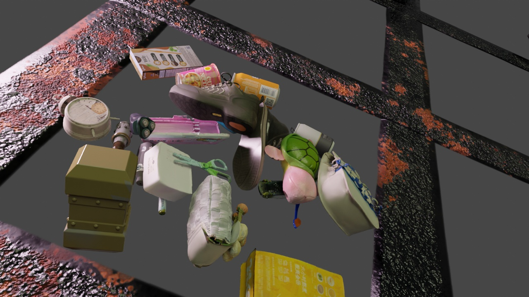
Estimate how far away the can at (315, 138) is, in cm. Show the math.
Edge pixels: (298, 123), (330, 151)
True size ≈ 12.1 cm
Size in pixels = √((330 - 298)² + (151 - 123)²) = 43 px
Focal length ≈ 380 px
Depth = focal length · true size / size in pixels = 380 · 12.1 / 43 = 106.9 cm
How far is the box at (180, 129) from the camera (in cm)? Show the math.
Edge pixels: (148, 136), (229, 136)
True size ≈ 20.1 cm
Size in pixels = 229 - 148 = 81 px
Depth = focal length · true size / size in pixels = 380 · 20.1 / 81 = 94.3 cm
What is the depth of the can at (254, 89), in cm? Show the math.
Edge pixels: (234, 73), (276, 101)
True size ≈ 15.2 cm
Size in pixels = √((276 - 234)² + (101 - 73)²) = 50 px
Depth = focal length · true size / size in pixels = 380 · 15.2 / 50 = 115.5 cm
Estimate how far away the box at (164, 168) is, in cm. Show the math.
Edge pixels: (166, 144), (166, 200)
True size ≈ 12.4 cm
Size in pixels = 200 - 144 = 56 px
Depth = focal length · true size / size in pixels = 380 · 12.4 / 56 = 84.1 cm
